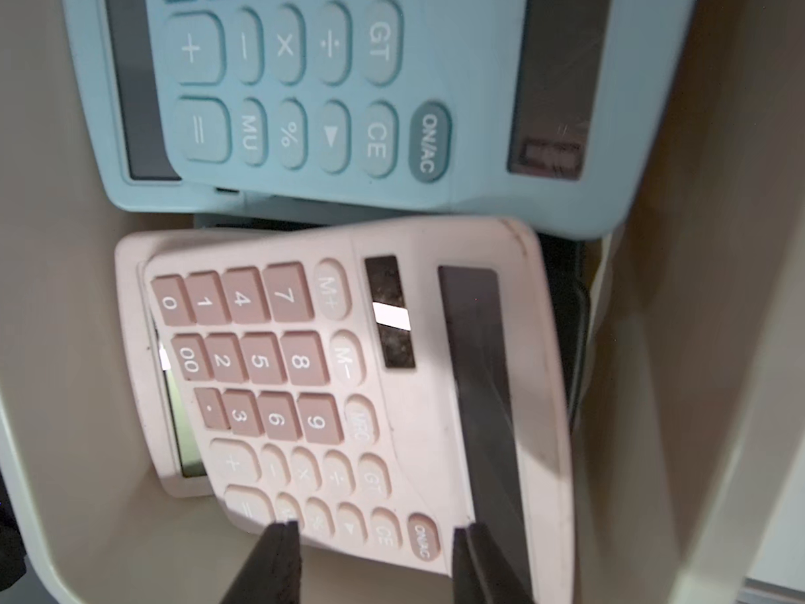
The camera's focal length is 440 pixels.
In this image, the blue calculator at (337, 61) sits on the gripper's left.
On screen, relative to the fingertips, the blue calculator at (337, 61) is higher.
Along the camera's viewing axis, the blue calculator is 11.5 centimetres out.
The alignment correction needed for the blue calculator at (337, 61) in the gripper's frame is 1.3 centimetres to the left and 8.7 centimetres up.
